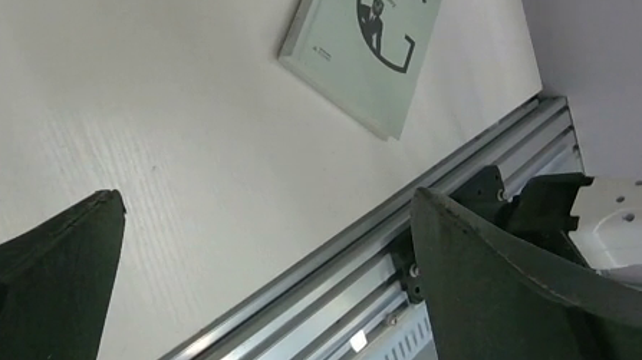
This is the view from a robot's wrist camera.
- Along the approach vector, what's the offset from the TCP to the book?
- 12.7 inches
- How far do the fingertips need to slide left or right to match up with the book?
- 3.4 inches right
